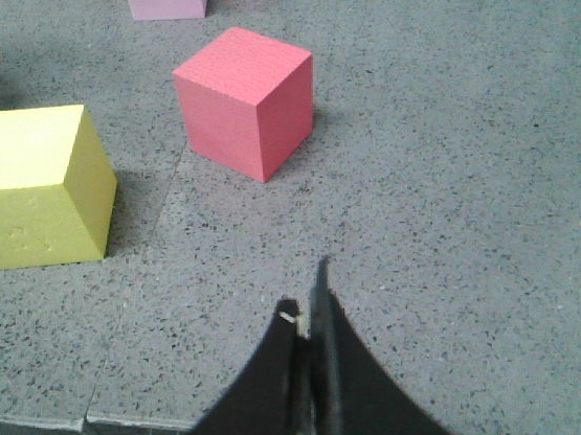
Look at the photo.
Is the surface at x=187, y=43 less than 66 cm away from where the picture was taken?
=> Yes.
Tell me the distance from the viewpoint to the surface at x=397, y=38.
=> 42.7 cm.
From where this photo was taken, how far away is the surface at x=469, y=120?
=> 35.6 cm.
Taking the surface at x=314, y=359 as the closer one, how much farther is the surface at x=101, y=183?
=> 19.9 cm.
